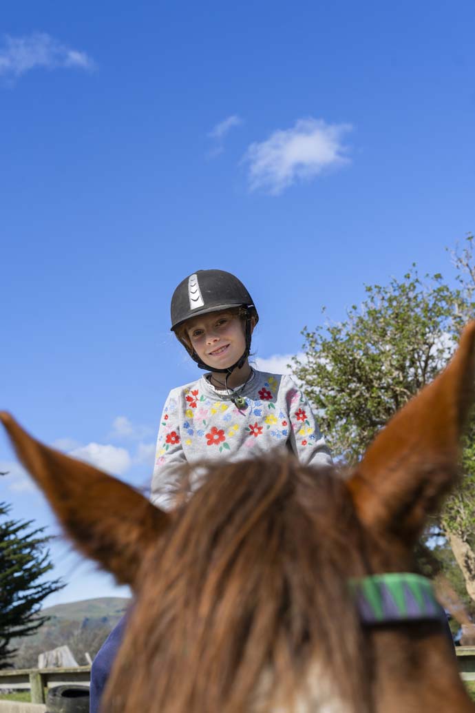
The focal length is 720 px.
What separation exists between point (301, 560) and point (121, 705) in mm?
413

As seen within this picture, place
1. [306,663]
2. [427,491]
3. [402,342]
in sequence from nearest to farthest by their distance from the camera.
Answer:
[306,663]
[427,491]
[402,342]

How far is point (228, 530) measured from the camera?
1171mm

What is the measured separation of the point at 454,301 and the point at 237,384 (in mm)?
19766

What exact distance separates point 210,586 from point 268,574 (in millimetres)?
91

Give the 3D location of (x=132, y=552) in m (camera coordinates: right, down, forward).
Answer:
(-0.19, 0.35, 1.28)

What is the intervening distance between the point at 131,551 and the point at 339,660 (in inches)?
16.9

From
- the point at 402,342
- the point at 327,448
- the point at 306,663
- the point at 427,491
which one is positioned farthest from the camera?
the point at 402,342

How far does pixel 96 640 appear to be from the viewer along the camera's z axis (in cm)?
4600

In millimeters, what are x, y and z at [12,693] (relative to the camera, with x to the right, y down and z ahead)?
(-4521, 6751, 14438)

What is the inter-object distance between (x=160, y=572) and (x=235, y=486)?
0.19 metres

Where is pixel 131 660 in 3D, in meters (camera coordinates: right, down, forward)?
(-0.17, 0.49, 1.16)

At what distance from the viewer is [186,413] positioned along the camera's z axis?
316cm

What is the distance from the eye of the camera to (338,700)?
1.01m

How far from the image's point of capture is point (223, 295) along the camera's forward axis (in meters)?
3.25

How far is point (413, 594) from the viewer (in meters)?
1.16

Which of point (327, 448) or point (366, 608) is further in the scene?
point (327, 448)

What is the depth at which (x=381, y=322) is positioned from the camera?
22.5 metres

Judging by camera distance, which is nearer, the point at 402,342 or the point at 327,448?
the point at 327,448

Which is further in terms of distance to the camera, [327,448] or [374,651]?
[327,448]

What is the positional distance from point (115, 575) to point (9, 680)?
483 inches

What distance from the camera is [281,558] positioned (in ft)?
3.65

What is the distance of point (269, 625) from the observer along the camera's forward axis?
1.04m
